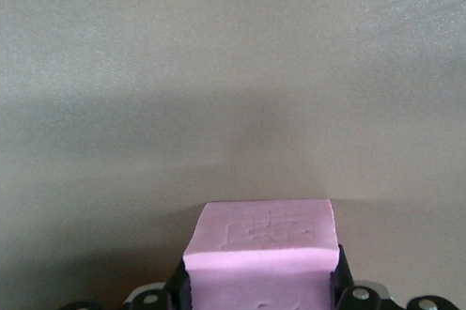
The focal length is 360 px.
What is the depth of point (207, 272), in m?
0.129
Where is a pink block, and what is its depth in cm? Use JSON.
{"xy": [260, 258], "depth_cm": 12.9}
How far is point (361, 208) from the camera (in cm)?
18.4
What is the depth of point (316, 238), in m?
0.138
